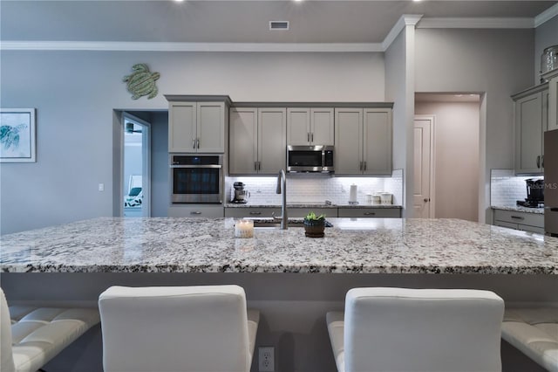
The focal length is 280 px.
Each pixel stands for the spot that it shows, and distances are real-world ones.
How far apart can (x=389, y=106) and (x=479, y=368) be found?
372cm

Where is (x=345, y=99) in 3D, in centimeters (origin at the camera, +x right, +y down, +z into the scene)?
(101, -132, 427)

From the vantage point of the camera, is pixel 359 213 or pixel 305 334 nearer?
pixel 305 334

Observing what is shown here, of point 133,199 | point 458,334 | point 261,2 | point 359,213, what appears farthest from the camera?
point 133,199

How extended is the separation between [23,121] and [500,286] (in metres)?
5.83

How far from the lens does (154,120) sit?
18.2 ft

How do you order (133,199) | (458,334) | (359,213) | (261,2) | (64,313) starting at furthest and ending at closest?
(133,199) → (359,213) → (261,2) → (64,313) → (458,334)

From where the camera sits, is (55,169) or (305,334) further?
(55,169)

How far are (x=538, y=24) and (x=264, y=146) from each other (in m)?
3.81

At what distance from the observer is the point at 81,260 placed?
103cm

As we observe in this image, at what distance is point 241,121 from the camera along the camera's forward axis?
4.08 meters

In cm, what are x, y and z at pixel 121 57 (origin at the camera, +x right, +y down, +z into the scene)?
(-235, -192, 421)

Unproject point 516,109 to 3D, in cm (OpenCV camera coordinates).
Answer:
(301, -97, 356)

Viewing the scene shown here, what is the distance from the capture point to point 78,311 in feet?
4.05

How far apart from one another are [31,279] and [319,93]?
3915 mm

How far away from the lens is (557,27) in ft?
10.9

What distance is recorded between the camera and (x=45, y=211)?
13.9 ft

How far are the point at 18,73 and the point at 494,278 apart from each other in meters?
6.06

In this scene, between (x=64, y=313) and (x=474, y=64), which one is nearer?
(x=64, y=313)

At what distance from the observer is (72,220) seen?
4.25 metres

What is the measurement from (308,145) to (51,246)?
3.26m

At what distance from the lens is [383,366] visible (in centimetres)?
81

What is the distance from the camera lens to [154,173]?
5.49 m
